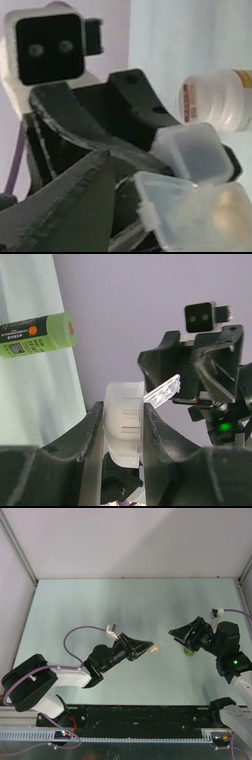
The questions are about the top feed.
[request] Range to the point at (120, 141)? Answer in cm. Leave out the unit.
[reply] 25.9
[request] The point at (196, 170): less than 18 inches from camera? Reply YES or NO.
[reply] YES.
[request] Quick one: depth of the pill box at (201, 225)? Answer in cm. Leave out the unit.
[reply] 21.1
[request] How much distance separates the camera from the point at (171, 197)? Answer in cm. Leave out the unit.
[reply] 21.7
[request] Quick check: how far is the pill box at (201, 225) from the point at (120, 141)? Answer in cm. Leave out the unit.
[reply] 6.4
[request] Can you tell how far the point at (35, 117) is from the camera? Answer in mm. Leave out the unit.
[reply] 303
